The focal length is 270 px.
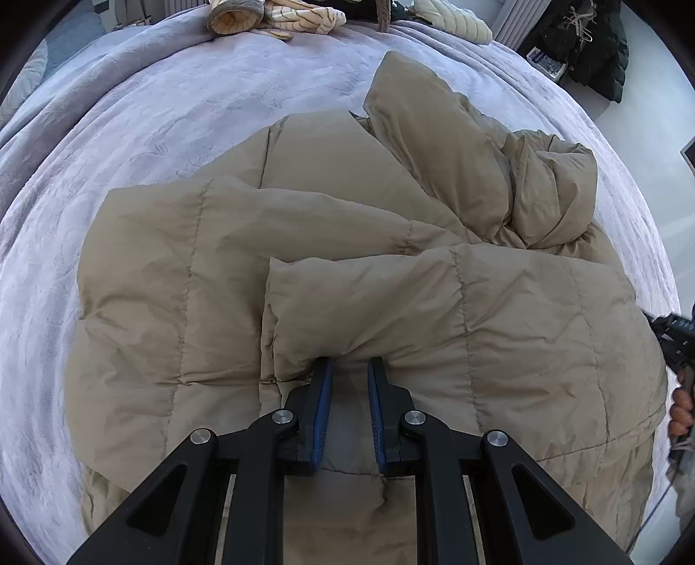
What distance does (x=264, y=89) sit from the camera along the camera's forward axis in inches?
8.47

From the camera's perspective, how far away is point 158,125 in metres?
0.185

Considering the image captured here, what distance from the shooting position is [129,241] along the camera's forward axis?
0.100 m

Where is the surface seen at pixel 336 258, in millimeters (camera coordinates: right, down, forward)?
(-6, -17, 122)

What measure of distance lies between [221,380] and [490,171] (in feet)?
0.633

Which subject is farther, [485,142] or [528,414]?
[485,142]

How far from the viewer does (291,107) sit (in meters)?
0.205

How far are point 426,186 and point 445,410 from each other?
0.399 feet

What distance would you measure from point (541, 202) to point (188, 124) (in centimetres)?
31.5

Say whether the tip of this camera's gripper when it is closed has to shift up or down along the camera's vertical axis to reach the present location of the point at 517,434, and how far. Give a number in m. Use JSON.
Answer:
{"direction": "down", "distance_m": 0.033}

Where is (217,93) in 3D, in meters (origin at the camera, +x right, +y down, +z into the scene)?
(-0.147, -0.227, 0.209)

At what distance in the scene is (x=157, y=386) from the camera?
97 millimetres

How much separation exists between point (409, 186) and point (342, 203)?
0.041 m

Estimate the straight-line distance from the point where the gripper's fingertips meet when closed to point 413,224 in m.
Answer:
0.079

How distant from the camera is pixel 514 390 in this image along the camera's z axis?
0.108 meters

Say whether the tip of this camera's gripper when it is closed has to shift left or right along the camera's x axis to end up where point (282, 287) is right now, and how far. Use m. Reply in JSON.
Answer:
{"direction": "left", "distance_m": 0.027}

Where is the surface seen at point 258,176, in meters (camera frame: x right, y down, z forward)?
(-0.048, -0.063, 0.126)

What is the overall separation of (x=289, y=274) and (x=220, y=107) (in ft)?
0.751

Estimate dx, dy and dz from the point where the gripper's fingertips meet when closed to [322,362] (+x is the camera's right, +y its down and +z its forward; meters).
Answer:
(-0.011, -0.007, -0.020)

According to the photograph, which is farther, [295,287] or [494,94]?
[494,94]

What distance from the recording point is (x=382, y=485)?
93mm

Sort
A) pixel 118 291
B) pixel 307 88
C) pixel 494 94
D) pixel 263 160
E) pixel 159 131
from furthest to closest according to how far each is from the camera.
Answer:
pixel 494 94 > pixel 307 88 > pixel 159 131 > pixel 263 160 > pixel 118 291

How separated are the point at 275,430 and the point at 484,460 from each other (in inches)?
2.47

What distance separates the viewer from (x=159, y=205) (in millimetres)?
106

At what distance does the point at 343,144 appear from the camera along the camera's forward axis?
0.129m

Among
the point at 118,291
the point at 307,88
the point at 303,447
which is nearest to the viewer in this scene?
the point at 303,447
